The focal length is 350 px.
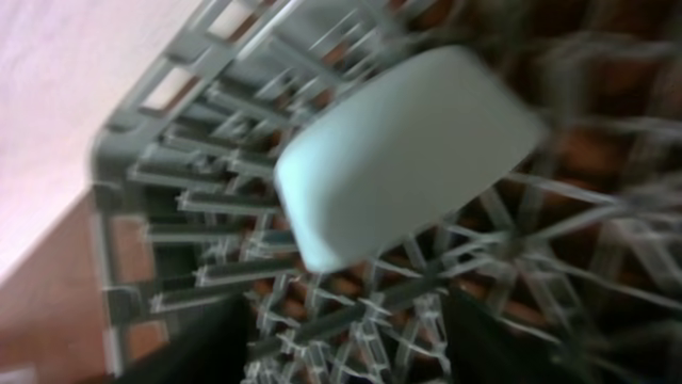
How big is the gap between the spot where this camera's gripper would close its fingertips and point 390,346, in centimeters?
14.7

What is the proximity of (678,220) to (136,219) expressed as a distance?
36.5 cm

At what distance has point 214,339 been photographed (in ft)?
0.23

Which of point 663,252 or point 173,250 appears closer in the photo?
point 663,252

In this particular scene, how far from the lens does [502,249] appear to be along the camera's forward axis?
18.9 cm

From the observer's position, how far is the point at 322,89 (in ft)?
0.88

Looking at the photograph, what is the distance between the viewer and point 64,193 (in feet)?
1.70

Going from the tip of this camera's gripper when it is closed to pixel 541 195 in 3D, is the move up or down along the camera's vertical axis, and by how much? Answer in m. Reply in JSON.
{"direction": "up", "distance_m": 0.032}

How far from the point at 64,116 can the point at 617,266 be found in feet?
1.67

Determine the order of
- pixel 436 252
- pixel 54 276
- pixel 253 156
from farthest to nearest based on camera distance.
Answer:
pixel 54 276 > pixel 253 156 > pixel 436 252

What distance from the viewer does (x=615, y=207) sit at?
164 mm

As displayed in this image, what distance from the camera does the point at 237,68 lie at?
27.8cm

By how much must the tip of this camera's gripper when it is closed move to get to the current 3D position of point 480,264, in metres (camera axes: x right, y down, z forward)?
(0.080, 0.007, 0.100)

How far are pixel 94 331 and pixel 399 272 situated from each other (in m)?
0.48

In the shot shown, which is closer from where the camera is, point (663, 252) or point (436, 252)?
point (663, 252)

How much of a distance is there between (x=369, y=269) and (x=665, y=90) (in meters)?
0.18

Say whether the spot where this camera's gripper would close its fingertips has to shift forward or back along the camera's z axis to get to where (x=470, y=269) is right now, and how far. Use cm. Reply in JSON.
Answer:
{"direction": "forward", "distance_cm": 10.3}

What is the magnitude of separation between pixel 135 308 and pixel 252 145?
0.16 m

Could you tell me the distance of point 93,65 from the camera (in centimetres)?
34.3

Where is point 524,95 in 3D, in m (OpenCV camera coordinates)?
(0.105, -0.053, 0.193)

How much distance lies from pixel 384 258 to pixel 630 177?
0.14m

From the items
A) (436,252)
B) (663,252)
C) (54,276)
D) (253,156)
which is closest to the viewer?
(663,252)

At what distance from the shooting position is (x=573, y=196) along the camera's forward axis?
6.86 inches

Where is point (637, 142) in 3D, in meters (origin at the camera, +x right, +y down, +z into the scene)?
(0.142, -0.023, 0.162)

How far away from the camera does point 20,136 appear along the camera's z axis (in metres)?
0.39

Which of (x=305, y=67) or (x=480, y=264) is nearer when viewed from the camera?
(x=480, y=264)

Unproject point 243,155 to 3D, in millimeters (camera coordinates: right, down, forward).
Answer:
(-84, -32, 309)
